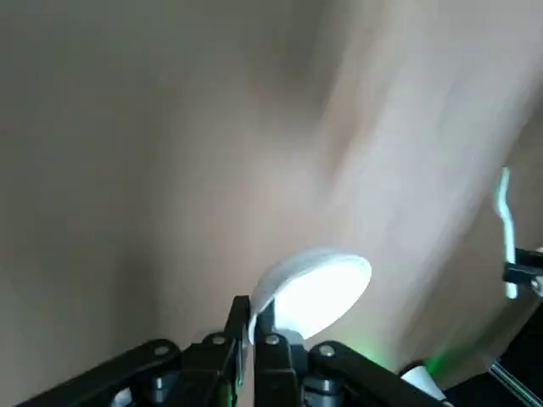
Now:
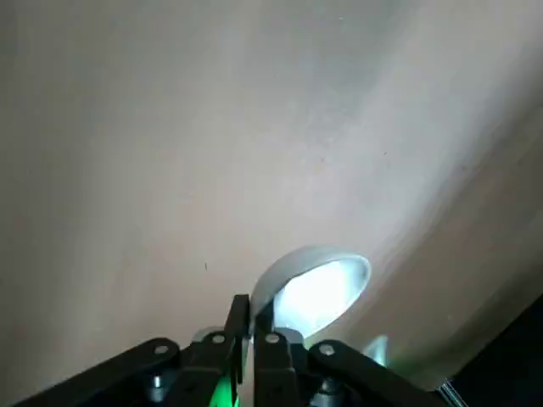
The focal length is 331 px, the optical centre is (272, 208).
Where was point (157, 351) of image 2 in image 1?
on the gripper
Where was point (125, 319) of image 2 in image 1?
hidden
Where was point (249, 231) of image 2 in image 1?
hidden
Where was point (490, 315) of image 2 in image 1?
[526, 293]
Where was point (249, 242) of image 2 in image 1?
hidden
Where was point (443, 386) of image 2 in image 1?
[492, 366]
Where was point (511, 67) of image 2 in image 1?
[513, 99]
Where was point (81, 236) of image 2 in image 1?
[209, 303]
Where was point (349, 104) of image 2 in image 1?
[393, 160]
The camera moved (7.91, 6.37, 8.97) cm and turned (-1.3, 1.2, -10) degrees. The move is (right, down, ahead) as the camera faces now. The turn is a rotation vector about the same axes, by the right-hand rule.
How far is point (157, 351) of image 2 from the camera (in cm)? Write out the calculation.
In image 1: it moves with the camera, so can't triangulate
Estimated depth ~ 10.2 cm
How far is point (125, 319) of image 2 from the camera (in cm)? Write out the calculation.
In image 1: hidden, so can't triangulate
Estimated depth ~ 39.5 cm
